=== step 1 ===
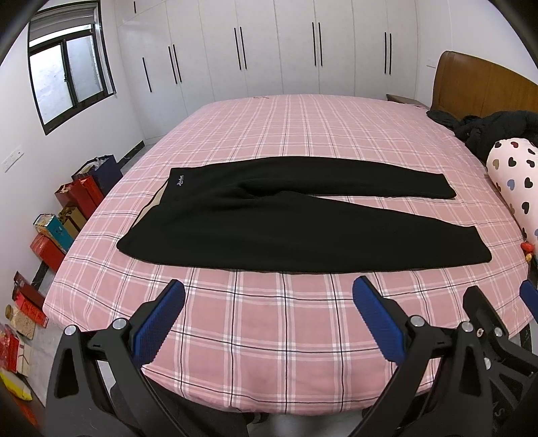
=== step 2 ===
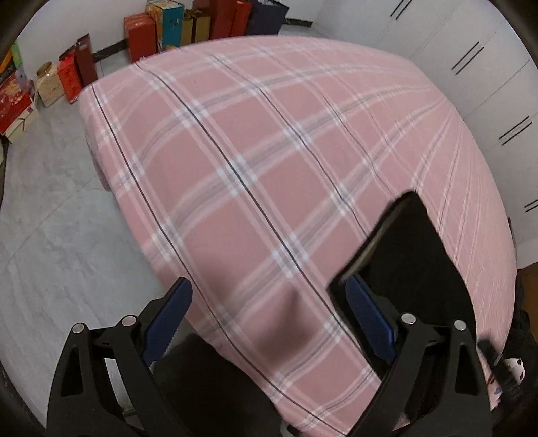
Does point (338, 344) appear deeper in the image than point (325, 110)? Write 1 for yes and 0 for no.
0

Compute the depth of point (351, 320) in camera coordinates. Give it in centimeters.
17.8 centimeters

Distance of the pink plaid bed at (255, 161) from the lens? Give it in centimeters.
19.1 centimeters

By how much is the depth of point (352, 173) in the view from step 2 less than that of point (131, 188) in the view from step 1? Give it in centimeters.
39.9 centimeters

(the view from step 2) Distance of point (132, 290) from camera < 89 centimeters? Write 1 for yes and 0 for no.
1

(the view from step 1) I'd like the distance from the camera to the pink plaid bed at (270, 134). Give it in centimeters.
81.4 centimeters

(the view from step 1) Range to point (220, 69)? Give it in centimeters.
185.7 centimeters

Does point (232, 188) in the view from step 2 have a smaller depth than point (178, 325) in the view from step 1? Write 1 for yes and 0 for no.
1

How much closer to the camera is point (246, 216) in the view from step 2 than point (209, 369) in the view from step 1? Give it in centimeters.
9.0 centimeters

